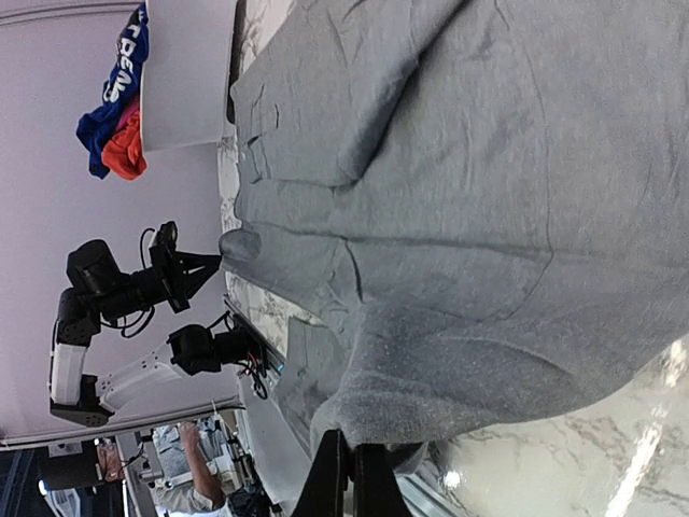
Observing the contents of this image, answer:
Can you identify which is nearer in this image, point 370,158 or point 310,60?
point 370,158

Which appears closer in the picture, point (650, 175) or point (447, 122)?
point (650, 175)

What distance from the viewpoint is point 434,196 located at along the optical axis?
0.723 feet

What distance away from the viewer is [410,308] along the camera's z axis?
24.0cm

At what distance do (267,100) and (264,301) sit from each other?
30.3 centimetres

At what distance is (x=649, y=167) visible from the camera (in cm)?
10.6

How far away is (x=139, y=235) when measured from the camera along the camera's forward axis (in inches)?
29.58

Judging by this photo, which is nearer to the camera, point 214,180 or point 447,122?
point 447,122

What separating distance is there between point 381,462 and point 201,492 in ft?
5.066

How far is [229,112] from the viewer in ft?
1.984

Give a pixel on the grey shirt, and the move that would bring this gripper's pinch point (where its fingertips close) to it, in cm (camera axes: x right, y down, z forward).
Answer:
[452, 195], offset (6.7, -8.7, 11.3)

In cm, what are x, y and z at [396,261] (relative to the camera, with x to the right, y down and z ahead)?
(4.4, 0.4, 26.6)

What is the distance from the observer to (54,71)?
60.4cm

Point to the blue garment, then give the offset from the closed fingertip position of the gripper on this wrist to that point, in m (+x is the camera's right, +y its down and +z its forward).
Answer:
(113, 86), offset (-0.383, -0.343, 0.420)

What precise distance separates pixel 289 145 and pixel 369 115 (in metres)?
0.169

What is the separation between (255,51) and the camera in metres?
0.491

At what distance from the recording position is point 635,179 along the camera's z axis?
11.2 cm

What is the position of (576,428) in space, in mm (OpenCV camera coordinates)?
(123, 88, 148)

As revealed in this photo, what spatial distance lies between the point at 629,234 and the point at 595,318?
0.040 m
